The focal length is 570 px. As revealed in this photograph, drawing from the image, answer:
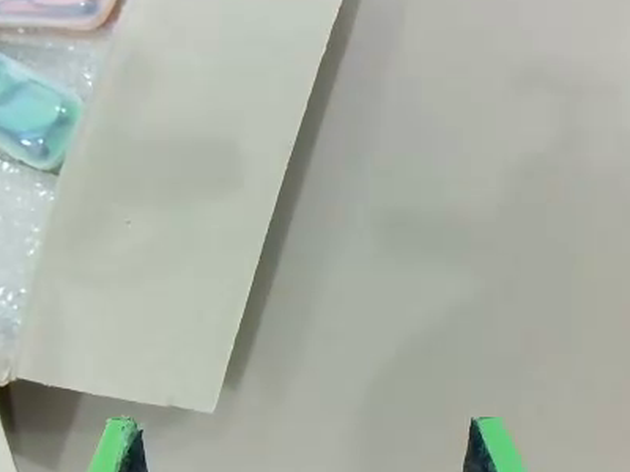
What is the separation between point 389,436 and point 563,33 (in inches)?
13.07

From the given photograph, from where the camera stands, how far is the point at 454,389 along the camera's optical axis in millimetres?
371

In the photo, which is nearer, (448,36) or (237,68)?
(237,68)

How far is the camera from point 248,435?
14.58 inches

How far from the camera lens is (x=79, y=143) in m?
0.298

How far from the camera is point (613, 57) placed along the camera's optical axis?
39.7cm

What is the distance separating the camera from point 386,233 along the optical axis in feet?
1.258

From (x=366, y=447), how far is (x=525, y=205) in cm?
20.3

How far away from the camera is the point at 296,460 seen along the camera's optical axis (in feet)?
1.207

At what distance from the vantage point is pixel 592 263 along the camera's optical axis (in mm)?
379

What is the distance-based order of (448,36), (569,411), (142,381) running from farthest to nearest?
(448,36)
(569,411)
(142,381)

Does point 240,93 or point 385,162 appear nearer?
point 240,93

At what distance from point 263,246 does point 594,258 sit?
23.7 centimetres

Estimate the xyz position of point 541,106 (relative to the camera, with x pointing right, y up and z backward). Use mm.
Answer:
(165, 99, -393)

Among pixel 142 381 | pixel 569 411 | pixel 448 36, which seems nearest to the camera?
pixel 142 381

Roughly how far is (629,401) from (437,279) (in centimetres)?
17.8

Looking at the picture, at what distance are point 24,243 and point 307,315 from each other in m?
0.216

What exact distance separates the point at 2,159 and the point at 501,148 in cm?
37.4

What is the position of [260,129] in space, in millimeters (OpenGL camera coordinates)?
(-34, 66, -347)

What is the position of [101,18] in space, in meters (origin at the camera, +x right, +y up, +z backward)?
(-0.156, 0.161, -0.377)

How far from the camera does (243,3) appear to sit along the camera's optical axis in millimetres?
337

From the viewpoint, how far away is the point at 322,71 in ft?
1.302

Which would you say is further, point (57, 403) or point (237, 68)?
point (57, 403)
